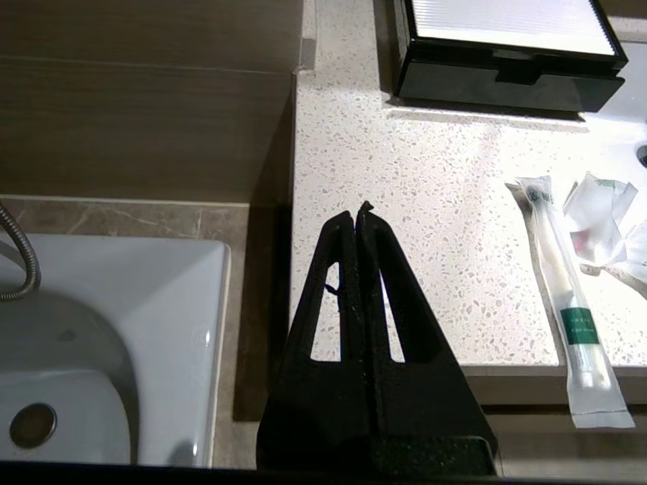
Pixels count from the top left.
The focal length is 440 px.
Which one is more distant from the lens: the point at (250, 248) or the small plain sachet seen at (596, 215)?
The point at (250, 248).

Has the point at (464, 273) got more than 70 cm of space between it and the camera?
No.

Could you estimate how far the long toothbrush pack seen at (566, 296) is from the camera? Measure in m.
Depth: 0.344 m.

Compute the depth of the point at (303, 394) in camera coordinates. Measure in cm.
Roughly 7.6 cm from the viewpoint.

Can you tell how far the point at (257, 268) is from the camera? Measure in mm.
Maybe 633 mm.

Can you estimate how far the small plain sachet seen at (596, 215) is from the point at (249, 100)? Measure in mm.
Roughly 352 mm in a straight line.

